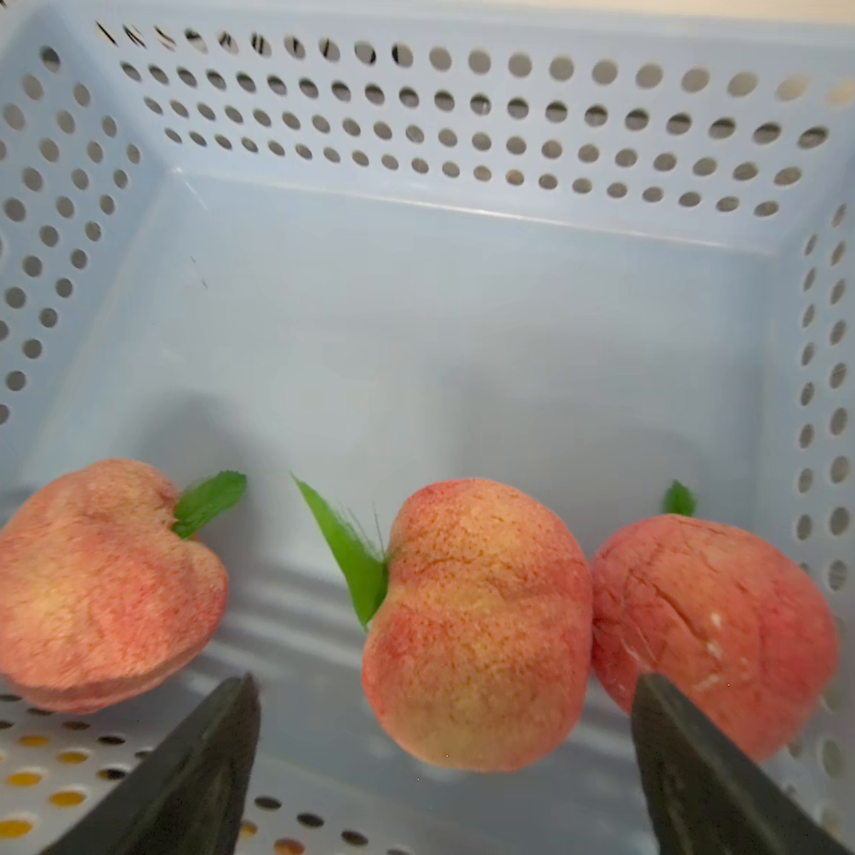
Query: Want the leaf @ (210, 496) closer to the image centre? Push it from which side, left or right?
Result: Left.
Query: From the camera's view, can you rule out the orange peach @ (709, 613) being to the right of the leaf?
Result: No.
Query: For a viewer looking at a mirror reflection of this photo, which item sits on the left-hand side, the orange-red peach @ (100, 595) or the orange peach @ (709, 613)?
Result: The orange peach.
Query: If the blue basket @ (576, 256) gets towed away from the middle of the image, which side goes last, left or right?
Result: Left.
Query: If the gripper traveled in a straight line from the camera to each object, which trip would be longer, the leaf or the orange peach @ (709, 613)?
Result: The leaf.
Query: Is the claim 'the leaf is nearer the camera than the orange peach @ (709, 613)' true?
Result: No.
